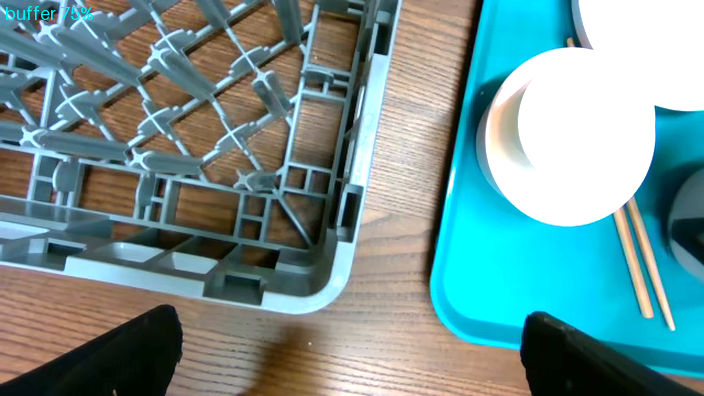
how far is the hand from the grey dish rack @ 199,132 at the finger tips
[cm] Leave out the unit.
22.7
